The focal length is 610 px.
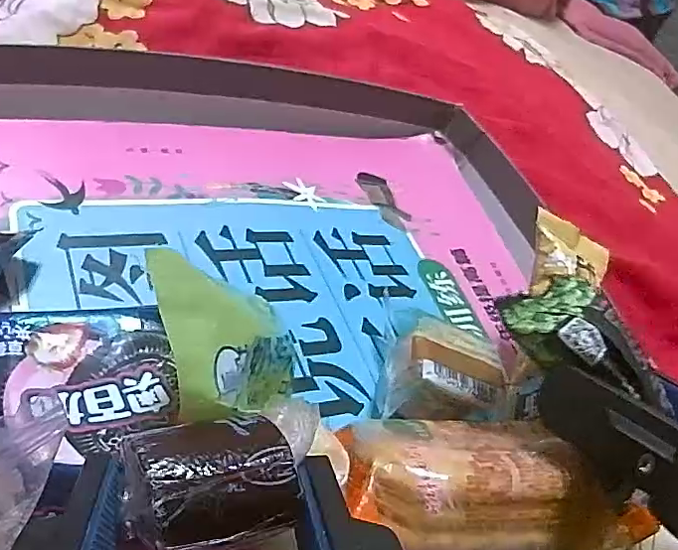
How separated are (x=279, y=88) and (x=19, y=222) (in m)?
0.143

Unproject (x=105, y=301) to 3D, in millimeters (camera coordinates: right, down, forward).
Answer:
(-72, 8, 180)

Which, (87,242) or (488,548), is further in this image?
(87,242)

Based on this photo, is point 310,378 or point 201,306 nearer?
point 201,306

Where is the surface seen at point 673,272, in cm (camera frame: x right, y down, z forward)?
(23.7, -0.5, 38.6)

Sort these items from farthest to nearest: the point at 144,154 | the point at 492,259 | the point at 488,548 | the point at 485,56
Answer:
the point at 485,56 > the point at 492,259 > the point at 144,154 > the point at 488,548

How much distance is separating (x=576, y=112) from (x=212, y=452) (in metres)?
0.507

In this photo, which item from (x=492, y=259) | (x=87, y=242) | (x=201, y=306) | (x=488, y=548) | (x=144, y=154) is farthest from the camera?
(x=492, y=259)

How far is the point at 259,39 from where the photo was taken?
334 millimetres

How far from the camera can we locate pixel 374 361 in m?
0.214

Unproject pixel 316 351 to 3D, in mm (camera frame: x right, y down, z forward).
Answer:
(-7, 26, 204)

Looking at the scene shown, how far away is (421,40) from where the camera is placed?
0.453 meters

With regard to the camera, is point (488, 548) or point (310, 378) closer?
point (488, 548)

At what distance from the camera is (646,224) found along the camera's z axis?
41.7 centimetres

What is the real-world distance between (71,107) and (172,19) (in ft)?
0.369

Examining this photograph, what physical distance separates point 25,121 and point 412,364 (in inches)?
6.77

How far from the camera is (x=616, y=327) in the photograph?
0.169 meters

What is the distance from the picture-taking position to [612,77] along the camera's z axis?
3.157 ft

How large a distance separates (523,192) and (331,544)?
25.4cm

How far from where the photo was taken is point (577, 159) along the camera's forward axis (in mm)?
430

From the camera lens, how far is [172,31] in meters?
0.309

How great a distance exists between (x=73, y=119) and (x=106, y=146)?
0.067ft

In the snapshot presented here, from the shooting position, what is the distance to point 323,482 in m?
0.106
